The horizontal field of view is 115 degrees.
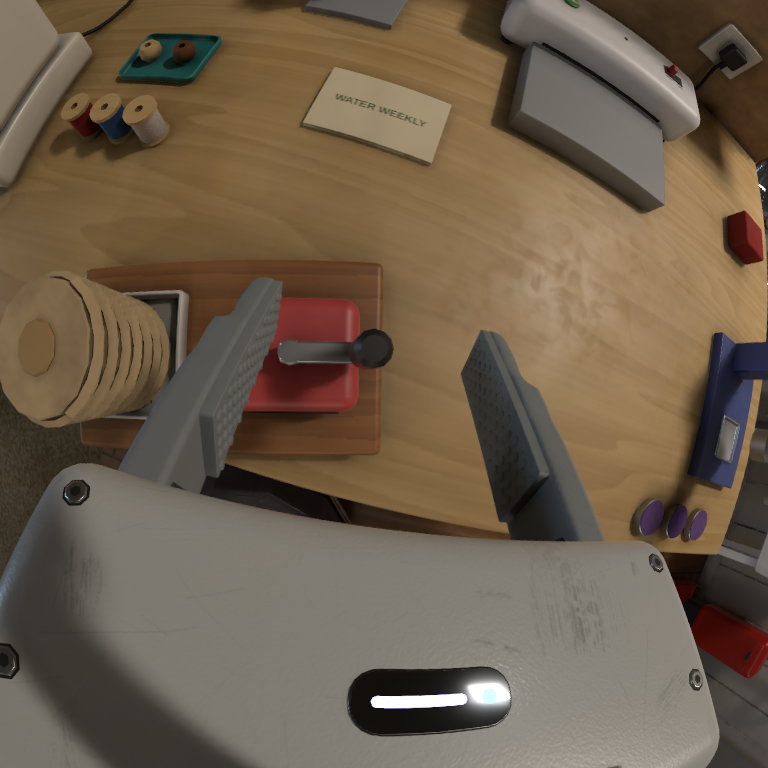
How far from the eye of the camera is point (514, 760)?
0.085ft

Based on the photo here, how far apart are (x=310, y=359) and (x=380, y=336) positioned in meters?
0.052

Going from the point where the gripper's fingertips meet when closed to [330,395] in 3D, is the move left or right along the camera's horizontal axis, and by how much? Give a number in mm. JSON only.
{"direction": "left", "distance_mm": 29}

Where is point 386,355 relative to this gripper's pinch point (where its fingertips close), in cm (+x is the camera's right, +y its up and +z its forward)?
(0.3, -1.1, 2.3)

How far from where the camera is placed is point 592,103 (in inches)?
11.74

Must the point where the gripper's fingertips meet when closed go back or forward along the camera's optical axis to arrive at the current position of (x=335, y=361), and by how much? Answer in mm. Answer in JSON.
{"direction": "forward", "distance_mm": 59}

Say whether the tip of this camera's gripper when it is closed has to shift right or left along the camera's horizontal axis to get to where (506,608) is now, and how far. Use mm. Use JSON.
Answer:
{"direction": "right", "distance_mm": 18}

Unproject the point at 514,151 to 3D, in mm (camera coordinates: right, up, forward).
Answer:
(129, 229, 314)

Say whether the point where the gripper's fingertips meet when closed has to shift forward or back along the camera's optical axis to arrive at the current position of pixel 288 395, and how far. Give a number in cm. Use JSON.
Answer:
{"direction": "forward", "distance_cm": 7.5}

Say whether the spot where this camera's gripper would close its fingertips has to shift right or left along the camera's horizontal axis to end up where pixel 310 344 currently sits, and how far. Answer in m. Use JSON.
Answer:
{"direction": "left", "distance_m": 0.037}

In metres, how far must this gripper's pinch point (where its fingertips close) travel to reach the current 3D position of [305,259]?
0.171

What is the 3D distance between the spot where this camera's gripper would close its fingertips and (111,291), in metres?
0.158

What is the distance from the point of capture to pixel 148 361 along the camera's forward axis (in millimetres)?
194

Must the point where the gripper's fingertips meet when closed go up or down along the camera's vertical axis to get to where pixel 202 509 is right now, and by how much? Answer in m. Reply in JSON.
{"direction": "down", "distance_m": 0.039}

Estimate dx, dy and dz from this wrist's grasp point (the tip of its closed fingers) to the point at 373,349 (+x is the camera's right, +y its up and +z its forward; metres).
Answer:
(-0.002, -0.008, 0.022)

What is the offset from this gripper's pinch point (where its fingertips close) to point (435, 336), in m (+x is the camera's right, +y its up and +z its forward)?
(0.044, 0.015, 0.161)

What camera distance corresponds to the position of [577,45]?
10.47 inches

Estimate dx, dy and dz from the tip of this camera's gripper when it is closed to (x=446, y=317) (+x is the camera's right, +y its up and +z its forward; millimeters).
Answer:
(53, 31, 162)
